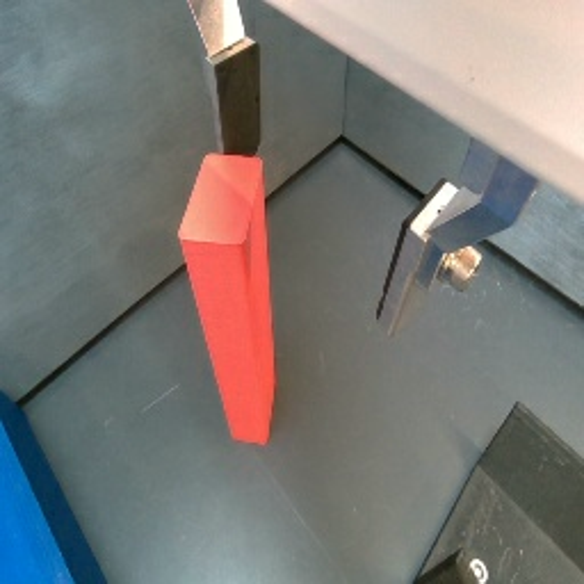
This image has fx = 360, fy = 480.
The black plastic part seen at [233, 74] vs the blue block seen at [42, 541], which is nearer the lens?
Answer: The black plastic part.
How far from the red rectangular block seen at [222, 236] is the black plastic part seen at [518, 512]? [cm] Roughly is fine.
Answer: 22 centimetres.
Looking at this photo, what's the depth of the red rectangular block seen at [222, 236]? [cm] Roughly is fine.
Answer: 13 centimetres.
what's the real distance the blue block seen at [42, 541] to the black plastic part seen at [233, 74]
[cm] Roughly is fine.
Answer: 19 centimetres.
